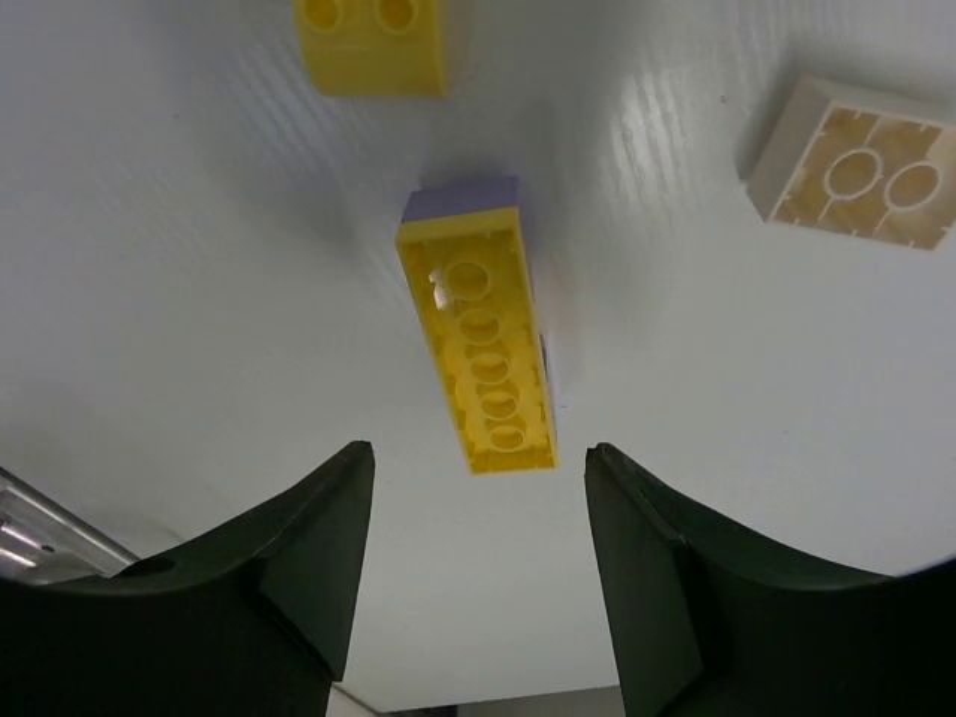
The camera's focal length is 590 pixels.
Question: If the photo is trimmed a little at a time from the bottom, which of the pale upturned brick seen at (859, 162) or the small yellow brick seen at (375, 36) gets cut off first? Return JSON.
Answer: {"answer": "the pale upturned brick"}

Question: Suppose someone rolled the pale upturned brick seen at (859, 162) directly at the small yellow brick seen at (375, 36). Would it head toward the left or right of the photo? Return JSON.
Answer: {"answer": "left"}

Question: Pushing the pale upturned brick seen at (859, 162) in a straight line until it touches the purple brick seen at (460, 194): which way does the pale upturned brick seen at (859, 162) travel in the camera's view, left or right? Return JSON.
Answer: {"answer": "left"}

